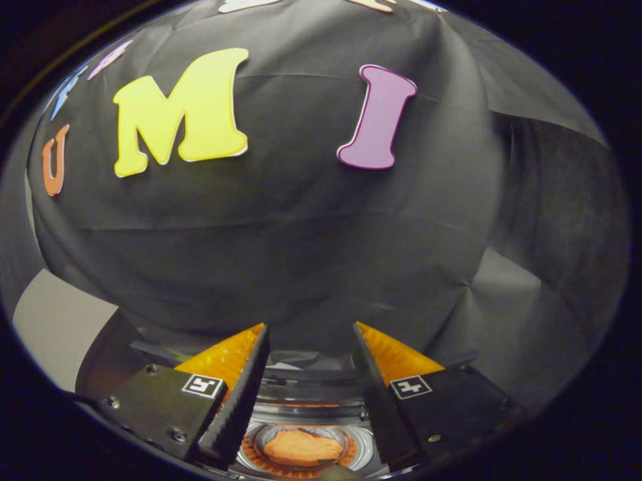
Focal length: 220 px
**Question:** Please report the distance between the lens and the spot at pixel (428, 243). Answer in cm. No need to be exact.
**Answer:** It's roughly 51 cm from the lens.

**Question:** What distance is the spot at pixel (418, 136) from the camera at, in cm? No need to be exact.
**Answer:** 41 cm or so.

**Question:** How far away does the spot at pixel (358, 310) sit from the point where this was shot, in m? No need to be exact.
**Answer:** Approximately 0.67 m.

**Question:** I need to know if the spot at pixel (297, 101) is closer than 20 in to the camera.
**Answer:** yes

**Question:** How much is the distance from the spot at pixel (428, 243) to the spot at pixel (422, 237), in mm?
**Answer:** Roughly 25 mm.

